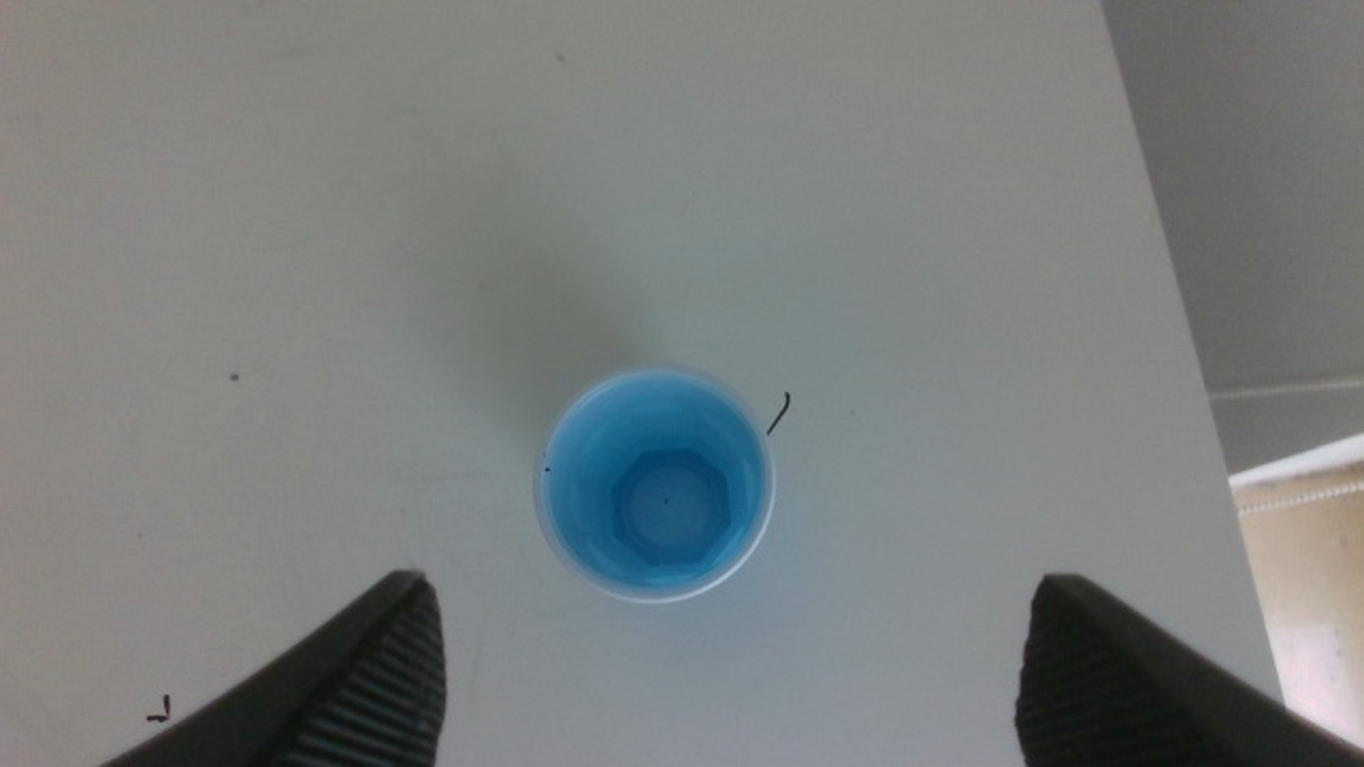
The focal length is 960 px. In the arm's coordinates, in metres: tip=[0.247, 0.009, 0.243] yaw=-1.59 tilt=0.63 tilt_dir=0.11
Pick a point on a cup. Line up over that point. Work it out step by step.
Cup: at (655, 484)
Going straight down, the gripper lands at: (762, 644)
Offset right in the picture ≈ -0.039 m
Offset up in the picture ≈ 0.058 m
Picture right, in the arm's axes = (cos(yaw), sin(yaw)) = (cos(-1.59), sin(-1.59)) = (-0.019, -1.000)
Picture up, in the arm's axes = (-sin(yaw), cos(yaw)) = (1.000, -0.019)
Move = offset right × picture right + offset up × picture up = -0.039 × (-0.019, -1.000) + 0.058 × (1.000, -0.019) = (0.059, 0.038) m
New position = tip + move = (0.247, 0.009) + (0.059, 0.038) = (0.306, 0.047) m
Distance to move = √(0.059² + 0.038²) = 0.070 m
Lined up before moving (within 0.02 m)? 0.070 ≥ 0.02, so no
